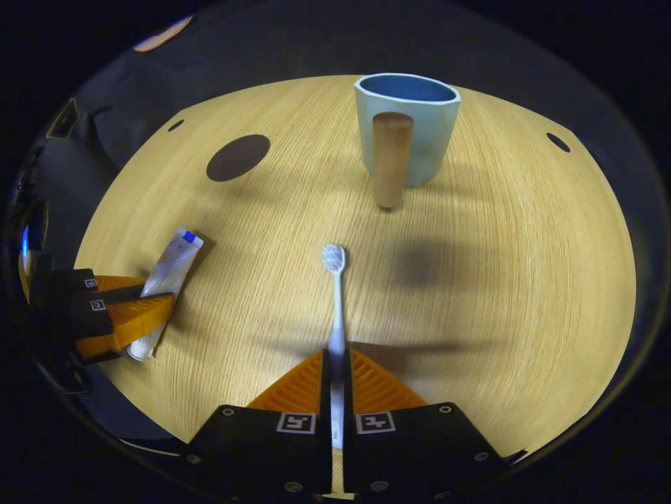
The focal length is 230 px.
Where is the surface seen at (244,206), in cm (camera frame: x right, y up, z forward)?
(-9.6, 5.5, 21.9)

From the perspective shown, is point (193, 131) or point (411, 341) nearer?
point (411, 341)

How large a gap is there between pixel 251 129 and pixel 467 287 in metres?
0.359

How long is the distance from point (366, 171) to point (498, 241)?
0.150 meters

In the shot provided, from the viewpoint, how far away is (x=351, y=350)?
5.41 inches

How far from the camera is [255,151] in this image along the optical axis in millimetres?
253

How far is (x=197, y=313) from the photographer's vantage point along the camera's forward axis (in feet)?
0.586

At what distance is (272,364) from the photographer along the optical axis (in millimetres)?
153

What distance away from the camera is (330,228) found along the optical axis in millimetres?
192

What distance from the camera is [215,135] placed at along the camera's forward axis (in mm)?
293

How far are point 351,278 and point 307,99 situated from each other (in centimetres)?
34.2

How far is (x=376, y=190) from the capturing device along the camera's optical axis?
0.166 meters

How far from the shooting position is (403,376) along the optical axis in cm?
13.7

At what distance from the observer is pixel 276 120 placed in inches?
10.88

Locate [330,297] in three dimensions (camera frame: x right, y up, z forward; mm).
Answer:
(-4, -39, 168)

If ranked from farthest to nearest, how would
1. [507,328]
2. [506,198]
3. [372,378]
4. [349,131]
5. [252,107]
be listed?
[252,107], [349,131], [506,198], [507,328], [372,378]

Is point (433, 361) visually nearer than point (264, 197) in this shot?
Yes

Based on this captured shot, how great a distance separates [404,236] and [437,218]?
0.039 meters

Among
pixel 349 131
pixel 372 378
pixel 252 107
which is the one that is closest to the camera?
pixel 372 378

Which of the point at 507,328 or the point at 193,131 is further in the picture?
the point at 193,131

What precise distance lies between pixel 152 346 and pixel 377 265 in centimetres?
25.5

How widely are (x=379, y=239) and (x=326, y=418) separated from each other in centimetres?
15.0

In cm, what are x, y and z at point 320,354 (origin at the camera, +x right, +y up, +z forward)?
(-1.0, -7.8, 13.6)
